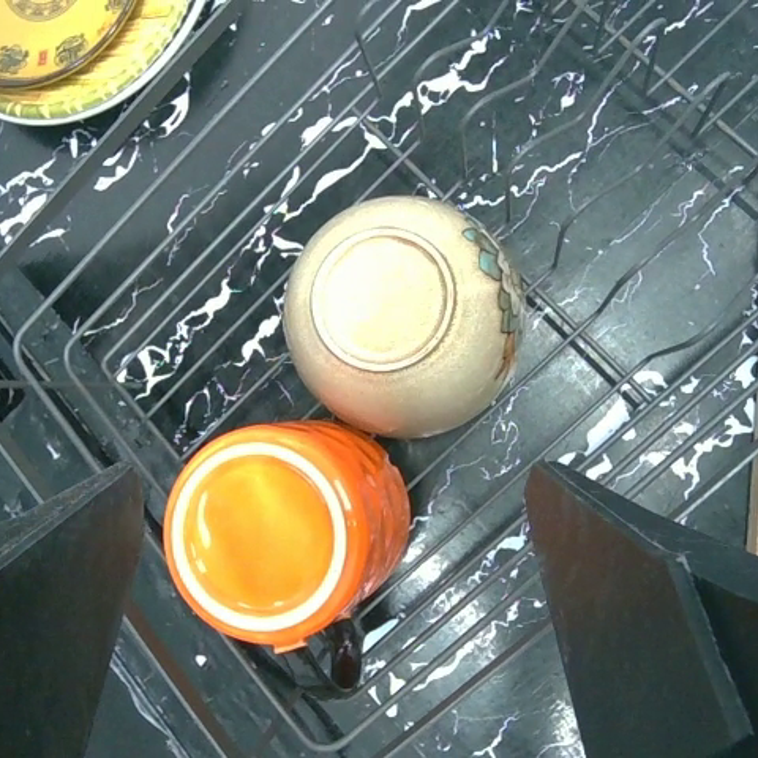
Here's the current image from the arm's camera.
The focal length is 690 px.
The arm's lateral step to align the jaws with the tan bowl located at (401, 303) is 0.026 metres right.
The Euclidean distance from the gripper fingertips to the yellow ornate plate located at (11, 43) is 0.387 metres.
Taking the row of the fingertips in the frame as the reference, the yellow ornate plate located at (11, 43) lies above it.
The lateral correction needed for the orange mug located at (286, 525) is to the left.
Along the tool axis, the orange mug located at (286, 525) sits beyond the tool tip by 0.043 metres.
